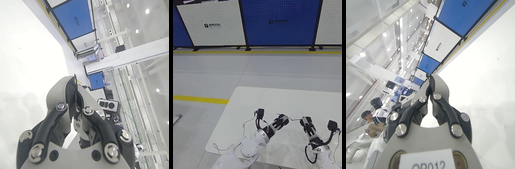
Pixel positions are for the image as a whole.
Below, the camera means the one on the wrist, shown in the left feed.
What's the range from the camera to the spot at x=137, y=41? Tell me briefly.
The depth is 14.9 ft.

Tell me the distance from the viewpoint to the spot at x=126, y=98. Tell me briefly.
The spot at x=126, y=98 sits about 17.2 ft away.

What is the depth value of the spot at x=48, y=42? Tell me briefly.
1.6 ft, roughly.

